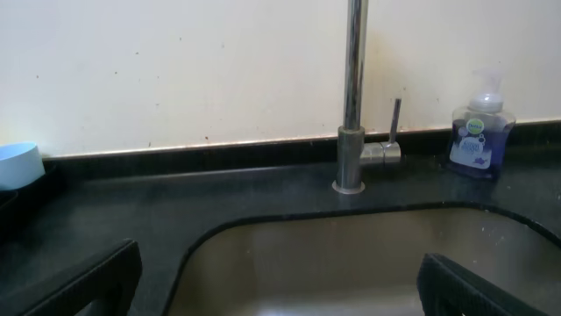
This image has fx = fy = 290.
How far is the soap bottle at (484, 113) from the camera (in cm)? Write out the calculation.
Real size ≈ 16.1 cm
Edge pixels: (466, 174), (497, 72)
Size in pixels = sqrt((497 - 466)^2 + (174 - 72)^2) = 107 px
Depth = focal length * real size / size in pixels = 290 * 16.1 / 107 = 43.6 cm
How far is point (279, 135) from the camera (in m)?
0.501
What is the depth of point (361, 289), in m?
0.452
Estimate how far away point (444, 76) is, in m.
0.483
